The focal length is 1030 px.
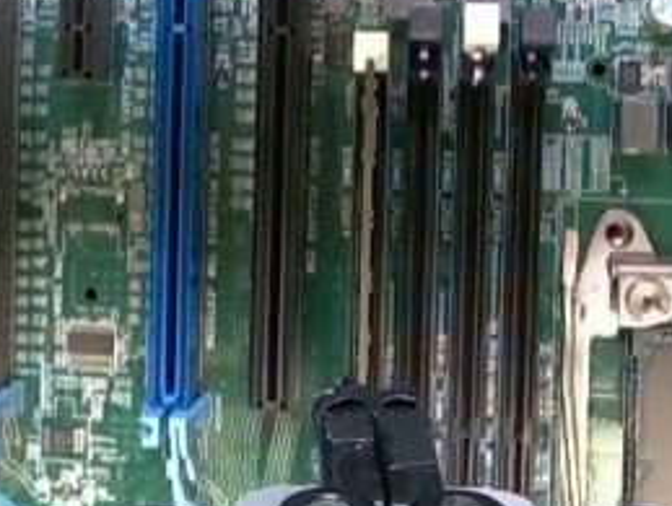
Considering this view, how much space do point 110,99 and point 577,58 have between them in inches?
3.78

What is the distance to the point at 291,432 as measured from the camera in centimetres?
21.6

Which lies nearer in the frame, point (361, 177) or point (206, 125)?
point (361, 177)

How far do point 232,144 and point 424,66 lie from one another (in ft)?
0.146

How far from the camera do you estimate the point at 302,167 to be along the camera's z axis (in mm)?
206

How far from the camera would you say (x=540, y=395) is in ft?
0.691

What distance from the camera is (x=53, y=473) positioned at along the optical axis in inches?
8.69

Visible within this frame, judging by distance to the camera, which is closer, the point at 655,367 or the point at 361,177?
the point at 361,177

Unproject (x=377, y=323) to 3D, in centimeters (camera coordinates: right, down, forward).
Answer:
(0.8, 1.4, 20.9)

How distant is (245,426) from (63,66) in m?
0.083

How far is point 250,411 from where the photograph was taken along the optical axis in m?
0.216

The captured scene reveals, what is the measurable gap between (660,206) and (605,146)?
1.6 centimetres

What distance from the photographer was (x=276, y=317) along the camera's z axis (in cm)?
20.4

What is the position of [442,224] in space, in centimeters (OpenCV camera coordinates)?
(2.1, -0.6, 20.8)

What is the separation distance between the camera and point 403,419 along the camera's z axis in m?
0.148

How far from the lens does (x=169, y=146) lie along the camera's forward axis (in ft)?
0.658

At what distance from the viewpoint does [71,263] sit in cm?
21.5

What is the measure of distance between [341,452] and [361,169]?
6.3 cm

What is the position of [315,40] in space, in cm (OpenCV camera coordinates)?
(-0.4, -4.3, 20.6)

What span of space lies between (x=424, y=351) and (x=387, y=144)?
42mm
